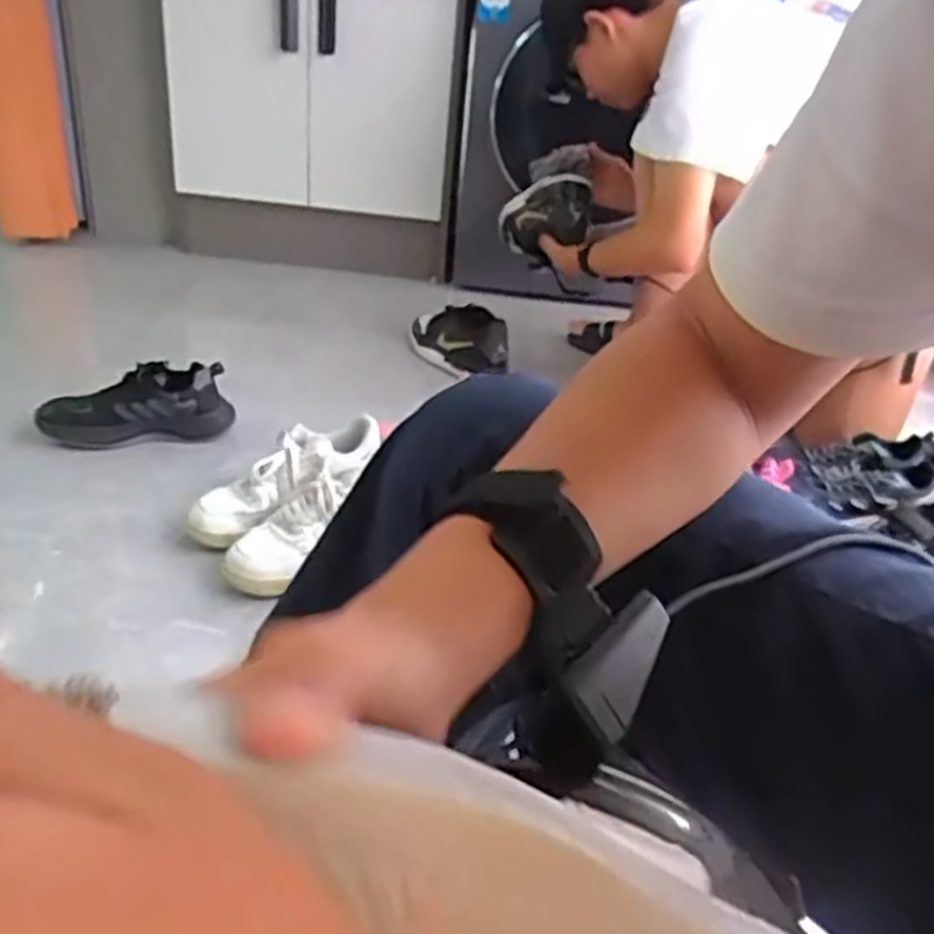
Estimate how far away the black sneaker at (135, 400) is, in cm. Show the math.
Opposite edges: (34, 422), (232, 406)
Actual span across the line of sight ≈ 32.9 cm
Span in pixels = √((232 - 34)² + (422 - 406)²) = 199 px
Focal length ≈ 840 px
Depth = focal length × actual span / span in pixels = 840 × 32.9 / 199 = 138.9 cm
